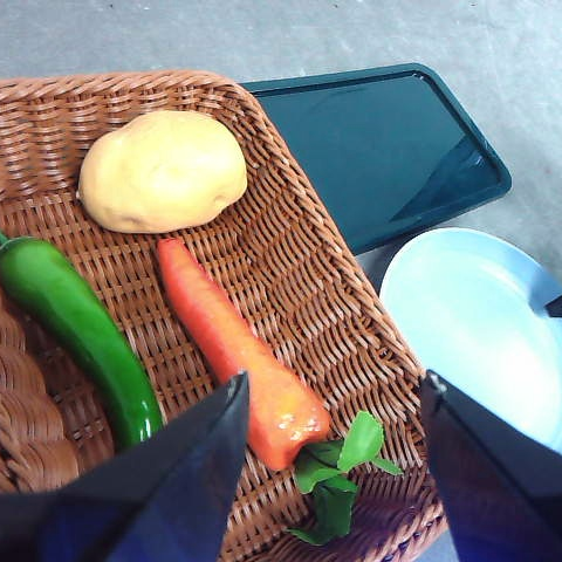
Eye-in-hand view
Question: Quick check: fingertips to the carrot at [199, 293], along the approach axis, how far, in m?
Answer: 0.162 metres.

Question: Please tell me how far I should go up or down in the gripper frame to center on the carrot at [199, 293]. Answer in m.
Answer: Down by 0.035 metres.

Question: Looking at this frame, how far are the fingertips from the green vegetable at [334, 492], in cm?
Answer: 16.5 centimetres.

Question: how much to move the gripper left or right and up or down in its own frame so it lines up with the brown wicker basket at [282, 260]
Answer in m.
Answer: Left by 0.034 metres and down by 0.032 metres.

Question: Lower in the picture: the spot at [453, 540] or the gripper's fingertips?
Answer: The spot at [453, 540].

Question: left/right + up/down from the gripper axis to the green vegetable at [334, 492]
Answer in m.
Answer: Left by 0.002 metres and down by 0.123 metres.

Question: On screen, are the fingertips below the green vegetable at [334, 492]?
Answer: No.

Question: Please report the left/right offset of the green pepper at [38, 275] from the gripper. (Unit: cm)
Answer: Left by 14.2 centimetres.

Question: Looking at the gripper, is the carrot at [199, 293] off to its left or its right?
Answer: Left.

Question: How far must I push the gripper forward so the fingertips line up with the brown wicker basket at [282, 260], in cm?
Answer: 20.7 centimetres.

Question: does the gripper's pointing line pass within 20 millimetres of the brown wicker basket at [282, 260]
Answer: No.

